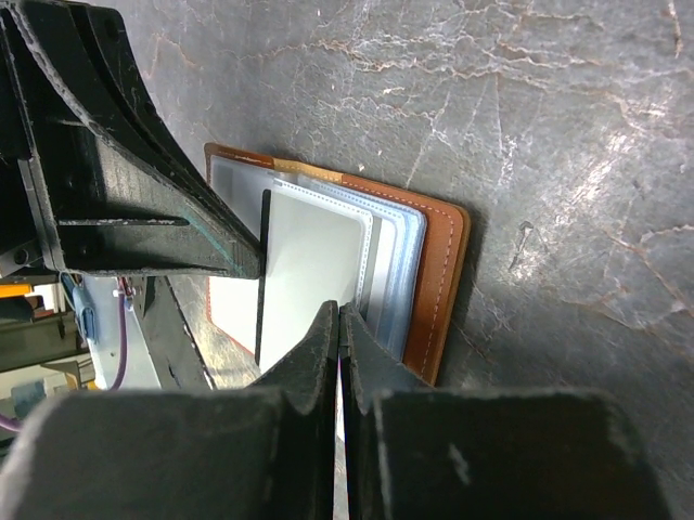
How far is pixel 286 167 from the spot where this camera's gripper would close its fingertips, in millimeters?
67

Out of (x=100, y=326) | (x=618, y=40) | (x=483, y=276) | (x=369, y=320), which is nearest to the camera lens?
(x=618, y=40)

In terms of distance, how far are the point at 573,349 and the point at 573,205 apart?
0.034 metres

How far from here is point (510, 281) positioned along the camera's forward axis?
11.2 centimetres

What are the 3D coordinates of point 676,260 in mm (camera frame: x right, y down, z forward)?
(65, 0, 83)

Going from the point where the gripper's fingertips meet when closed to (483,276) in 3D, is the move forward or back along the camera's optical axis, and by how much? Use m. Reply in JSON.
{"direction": "back", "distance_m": 0.031}

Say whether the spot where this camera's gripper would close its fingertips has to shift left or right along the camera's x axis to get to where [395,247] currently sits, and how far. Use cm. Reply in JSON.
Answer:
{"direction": "right", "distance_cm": 1.8}

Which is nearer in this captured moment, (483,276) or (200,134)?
(483,276)

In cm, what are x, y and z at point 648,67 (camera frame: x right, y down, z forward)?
(5.9, -3.8, 8.2)

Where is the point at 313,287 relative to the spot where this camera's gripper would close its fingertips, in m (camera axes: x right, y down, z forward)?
(-0.010, -0.007, 0.016)

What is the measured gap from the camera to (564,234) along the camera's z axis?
0.099m

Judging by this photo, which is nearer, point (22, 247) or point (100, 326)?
point (22, 247)

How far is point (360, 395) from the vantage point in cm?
7.1

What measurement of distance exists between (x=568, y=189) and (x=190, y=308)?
29.2 centimetres

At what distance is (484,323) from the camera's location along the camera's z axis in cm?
12.0

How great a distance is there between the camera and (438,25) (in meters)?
0.119

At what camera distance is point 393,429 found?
1.31 inches

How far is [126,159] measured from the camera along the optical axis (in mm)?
163

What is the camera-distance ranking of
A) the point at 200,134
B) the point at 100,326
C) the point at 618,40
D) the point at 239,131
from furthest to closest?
the point at 100,326
the point at 200,134
the point at 239,131
the point at 618,40

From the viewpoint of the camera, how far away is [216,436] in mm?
32

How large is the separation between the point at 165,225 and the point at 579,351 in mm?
154

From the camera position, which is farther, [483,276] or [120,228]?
[120,228]

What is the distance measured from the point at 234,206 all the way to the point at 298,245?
53mm

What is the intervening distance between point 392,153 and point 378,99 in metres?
0.019

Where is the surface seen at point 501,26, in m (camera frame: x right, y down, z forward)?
(0.039, -0.058, 0.104)

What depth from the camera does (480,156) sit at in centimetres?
11.4

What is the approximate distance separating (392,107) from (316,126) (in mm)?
43
